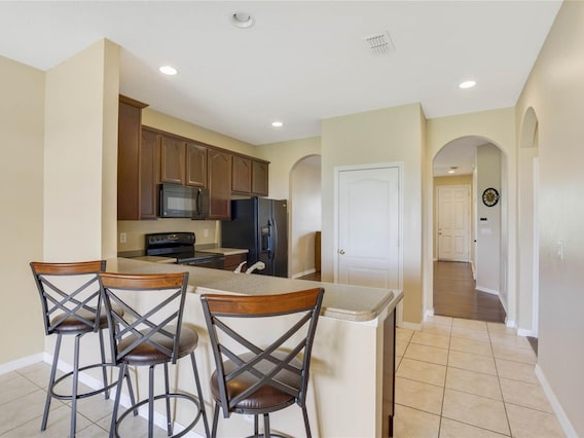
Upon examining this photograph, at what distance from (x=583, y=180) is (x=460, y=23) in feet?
4.36

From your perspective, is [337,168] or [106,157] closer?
[106,157]

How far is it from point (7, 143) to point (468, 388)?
14.1 feet

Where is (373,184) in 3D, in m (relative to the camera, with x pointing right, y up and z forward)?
(1.05, 0.44, 3.72)

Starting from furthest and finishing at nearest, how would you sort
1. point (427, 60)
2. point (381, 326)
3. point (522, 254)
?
point (522, 254) > point (427, 60) > point (381, 326)

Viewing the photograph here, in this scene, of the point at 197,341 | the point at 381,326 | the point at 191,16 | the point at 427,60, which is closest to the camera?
the point at 381,326

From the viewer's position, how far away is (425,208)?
3753mm

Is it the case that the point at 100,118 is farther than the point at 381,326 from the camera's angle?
Yes

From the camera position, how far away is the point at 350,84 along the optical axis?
9.85ft

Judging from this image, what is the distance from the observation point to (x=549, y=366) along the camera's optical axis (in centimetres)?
211

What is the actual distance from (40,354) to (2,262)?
36.3 inches

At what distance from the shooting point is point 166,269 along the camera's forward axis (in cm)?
219

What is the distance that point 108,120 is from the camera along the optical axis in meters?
2.25

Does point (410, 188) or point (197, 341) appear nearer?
point (197, 341)

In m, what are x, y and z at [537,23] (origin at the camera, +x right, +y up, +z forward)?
(1.73, 1.38, 2.02)

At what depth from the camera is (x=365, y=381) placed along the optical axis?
1243 millimetres

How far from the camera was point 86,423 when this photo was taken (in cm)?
191

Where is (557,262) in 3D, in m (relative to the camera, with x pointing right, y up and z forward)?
(1.76, -0.29, 1.90)

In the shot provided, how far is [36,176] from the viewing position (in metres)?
2.69

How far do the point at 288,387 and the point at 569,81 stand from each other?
7.70 feet

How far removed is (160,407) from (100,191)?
1.56 meters

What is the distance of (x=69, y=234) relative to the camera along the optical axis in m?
2.49

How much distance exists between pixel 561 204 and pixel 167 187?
3737mm
